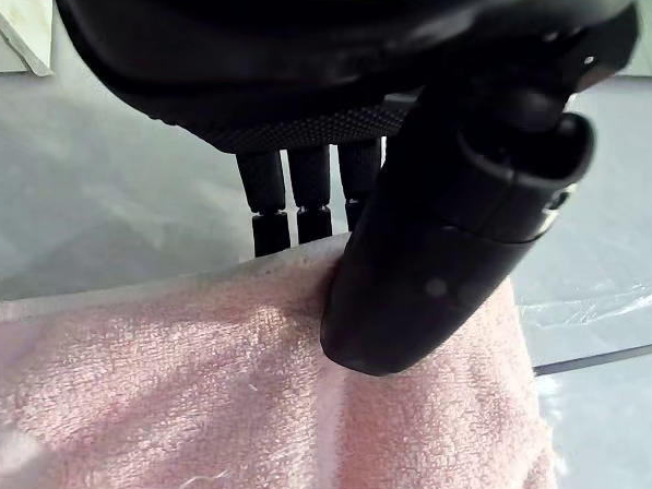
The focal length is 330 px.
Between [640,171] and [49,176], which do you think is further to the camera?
[640,171]

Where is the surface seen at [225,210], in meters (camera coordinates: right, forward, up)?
(-0.063, 0.214, 0.022)

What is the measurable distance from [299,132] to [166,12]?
0.03 m

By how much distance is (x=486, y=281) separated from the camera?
62 mm

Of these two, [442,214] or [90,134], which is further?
[90,134]

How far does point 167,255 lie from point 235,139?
145 millimetres

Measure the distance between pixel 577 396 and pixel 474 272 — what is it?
0.779 ft

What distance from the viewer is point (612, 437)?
8.36 inches

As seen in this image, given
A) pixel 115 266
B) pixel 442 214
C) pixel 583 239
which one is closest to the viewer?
pixel 442 214

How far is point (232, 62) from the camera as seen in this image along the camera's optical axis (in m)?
0.05

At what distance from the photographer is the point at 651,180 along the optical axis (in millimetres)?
285

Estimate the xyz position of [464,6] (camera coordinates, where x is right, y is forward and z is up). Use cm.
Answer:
(1.7, 4.1, 2.9)

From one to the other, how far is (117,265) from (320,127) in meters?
0.17

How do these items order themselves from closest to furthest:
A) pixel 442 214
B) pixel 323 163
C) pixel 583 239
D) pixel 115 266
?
1. pixel 442 214
2. pixel 323 163
3. pixel 115 266
4. pixel 583 239

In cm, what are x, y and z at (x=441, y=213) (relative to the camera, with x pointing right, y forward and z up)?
(1.9, 5.6, 0.5)

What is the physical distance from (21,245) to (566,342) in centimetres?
34.7

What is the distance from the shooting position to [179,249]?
0.20 metres

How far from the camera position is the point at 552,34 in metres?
0.04

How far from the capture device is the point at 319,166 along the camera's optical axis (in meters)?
0.12

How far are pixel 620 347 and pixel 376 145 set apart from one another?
26.2 cm

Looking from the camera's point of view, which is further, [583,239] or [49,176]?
[583,239]

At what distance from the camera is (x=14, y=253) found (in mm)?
178

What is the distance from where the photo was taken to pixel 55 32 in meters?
0.22
